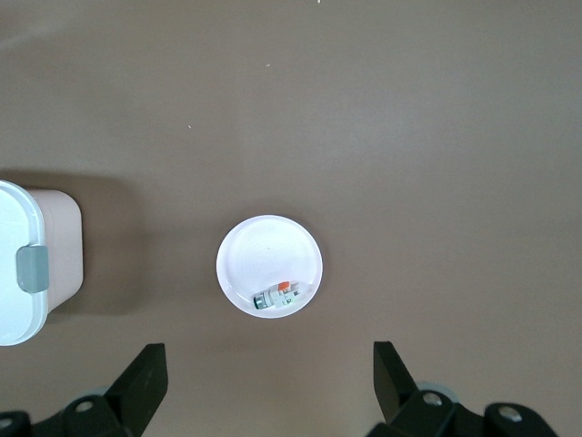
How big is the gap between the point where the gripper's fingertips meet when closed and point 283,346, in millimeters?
518

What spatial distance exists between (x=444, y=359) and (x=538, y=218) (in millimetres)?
302

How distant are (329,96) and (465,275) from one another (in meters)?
0.39

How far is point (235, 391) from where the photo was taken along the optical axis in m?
0.67

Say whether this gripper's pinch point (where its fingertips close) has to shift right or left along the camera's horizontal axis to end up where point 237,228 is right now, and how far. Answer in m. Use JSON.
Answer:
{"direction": "left", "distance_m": 0.084}

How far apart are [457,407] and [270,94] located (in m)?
0.56

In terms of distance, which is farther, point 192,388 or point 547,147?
point 192,388

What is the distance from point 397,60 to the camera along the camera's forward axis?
57.3cm

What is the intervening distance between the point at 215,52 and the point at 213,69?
0.03 m

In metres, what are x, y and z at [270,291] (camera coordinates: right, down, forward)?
(-0.040, 0.125, 0.614)

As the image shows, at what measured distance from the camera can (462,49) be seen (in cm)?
56.7

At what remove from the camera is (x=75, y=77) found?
0.59 m

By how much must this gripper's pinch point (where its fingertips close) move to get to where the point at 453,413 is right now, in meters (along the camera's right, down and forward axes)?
(0.056, -0.005, -0.066)

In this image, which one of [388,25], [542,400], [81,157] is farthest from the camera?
[542,400]

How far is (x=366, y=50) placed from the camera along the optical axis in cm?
57.1

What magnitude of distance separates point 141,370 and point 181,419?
66.8cm

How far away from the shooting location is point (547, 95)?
0.57m

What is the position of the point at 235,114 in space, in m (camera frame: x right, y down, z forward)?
(-0.097, -0.178, 0.592)

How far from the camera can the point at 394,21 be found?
56.4 cm

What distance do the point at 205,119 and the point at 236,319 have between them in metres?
0.36

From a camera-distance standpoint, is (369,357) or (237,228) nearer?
(237,228)

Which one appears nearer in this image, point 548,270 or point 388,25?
point 388,25

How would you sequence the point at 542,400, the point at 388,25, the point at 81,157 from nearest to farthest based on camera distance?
the point at 388,25
the point at 81,157
the point at 542,400

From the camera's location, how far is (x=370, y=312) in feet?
2.09

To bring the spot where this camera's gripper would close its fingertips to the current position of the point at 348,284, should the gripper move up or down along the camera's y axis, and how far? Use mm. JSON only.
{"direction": "down", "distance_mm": 56}

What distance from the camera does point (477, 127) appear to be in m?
0.58

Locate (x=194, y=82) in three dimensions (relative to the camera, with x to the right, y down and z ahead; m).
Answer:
(-0.166, -0.230, 0.585)
